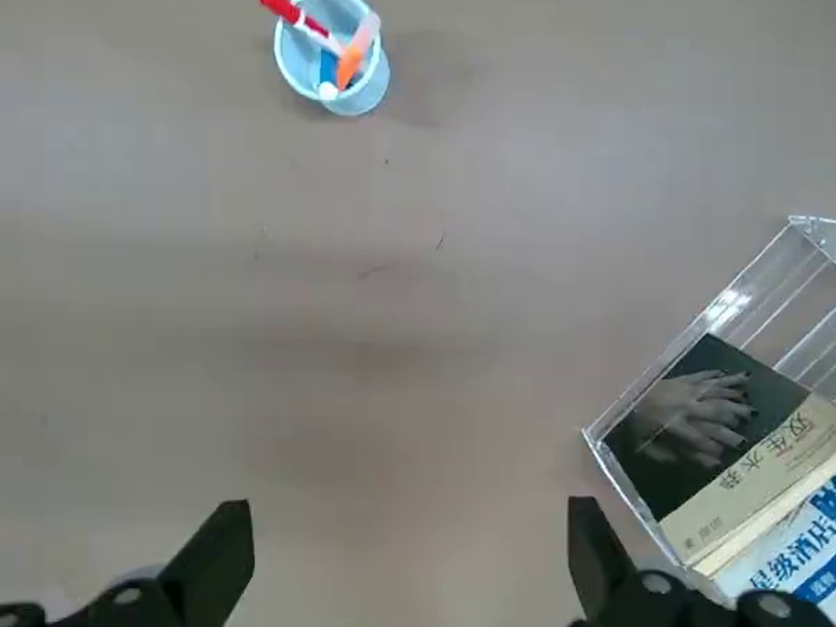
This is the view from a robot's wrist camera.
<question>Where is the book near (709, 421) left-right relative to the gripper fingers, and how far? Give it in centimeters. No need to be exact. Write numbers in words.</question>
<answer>Right by twenty-five centimetres</answer>
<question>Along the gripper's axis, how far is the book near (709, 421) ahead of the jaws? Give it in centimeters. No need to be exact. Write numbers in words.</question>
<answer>Thirty-two centimetres</answer>
